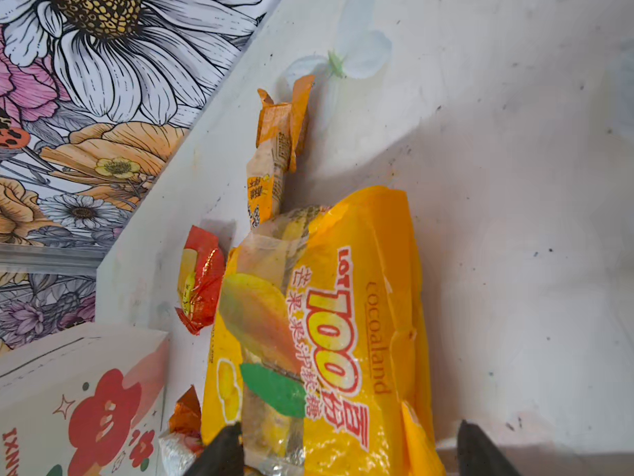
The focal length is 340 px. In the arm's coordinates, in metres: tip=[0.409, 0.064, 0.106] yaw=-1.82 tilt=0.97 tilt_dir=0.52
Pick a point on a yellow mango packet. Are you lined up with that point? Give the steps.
Yellow mango packet: at (319, 338)
Spot straight below the gripper: (489, 389)
Error right in the image: about -0.049 m
Error up in the image: about 0.023 m
Image right, in the arm's axes = (cos(yaw), sin(yaw)) = (cos(-1.82), sin(-1.82)) = (-0.247, -0.969)
Image up, in the arm's axes = (-sin(yaw), cos(yaw)) = (0.969, -0.247)
Move = error right * image right + error up * image up = -0.049 * (-0.247, -0.969) + 0.023 * (0.969, -0.247) = (0.034, 0.042) m
Target = tip + move = (0.409, 0.064) + (0.034, 0.042) = (0.443, 0.106) m
Distance to move = sqrt(0.034^2 + 0.042^2) = 0.054 m
Lined up (within 0.02 m)? 0.054 >= 0.02, so no
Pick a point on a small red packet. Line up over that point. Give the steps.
Small red packet: at (202, 284)
Spot straight below the gripper: (489, 389)
Error right in the image: about -0.265 m
Error up in the image: about 0.057 m
Image right, in the arm's axes = (cos(yaw), sin(yaw)) = (cos(-1.82), sin(-1.82)) = (-0.247, -0.969)
Image up, in the arm's axes = (-sin(yaw), cos(yaw)) = (0.969, -0.247)
Move = error right * image right + error up * image up = -0.265 * (-0.247, -0.969) + 0.057 * (0.969, -0.247) = (0.121, 0.243) m
Target = tip + move = (0.409, 0.064) + (0.121, 0.243) = (0.530, 0.307) m
Distance to move = sqrt(0.121^2 + 0.243^2) = 0.271 m
Already lined up (within 0.02 m)? 0.271 >= 0.02, so no
